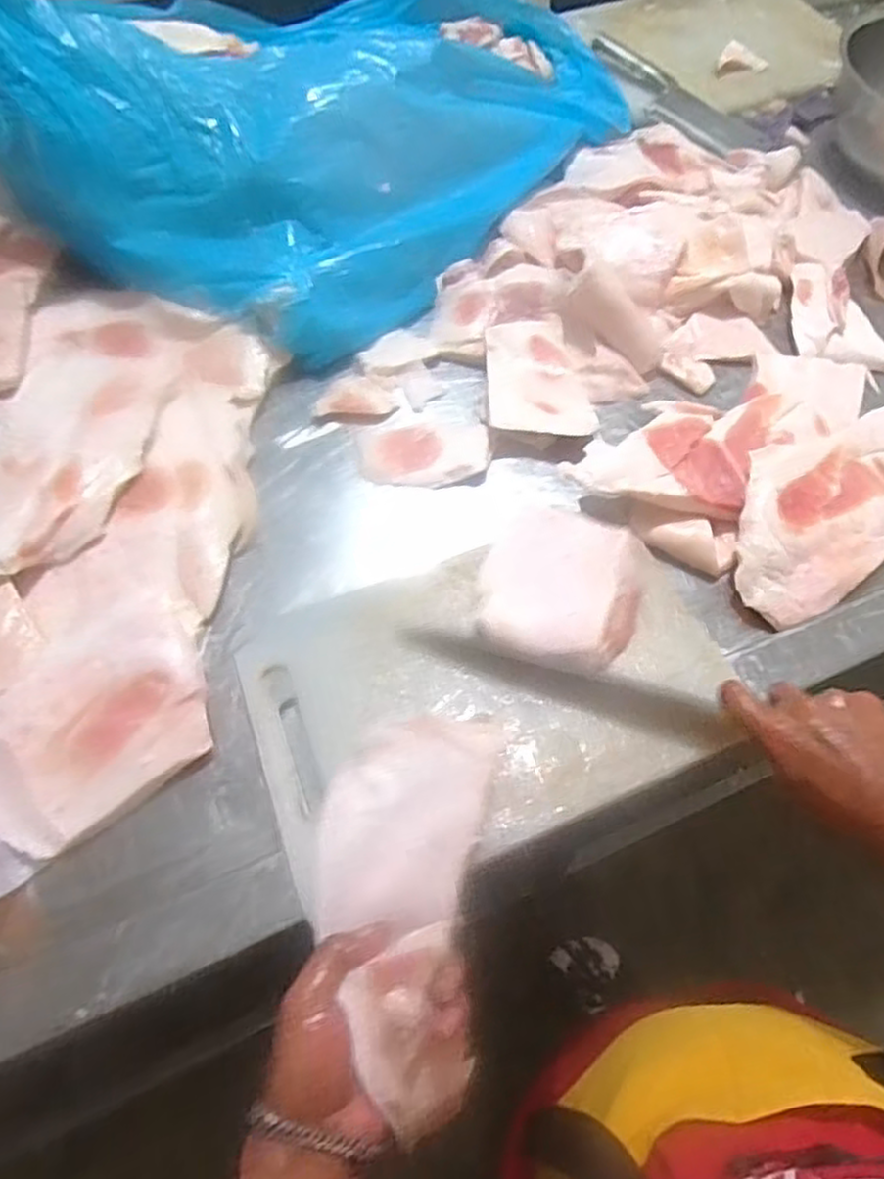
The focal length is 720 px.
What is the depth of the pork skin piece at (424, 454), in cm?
67.7
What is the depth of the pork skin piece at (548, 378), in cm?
71.3
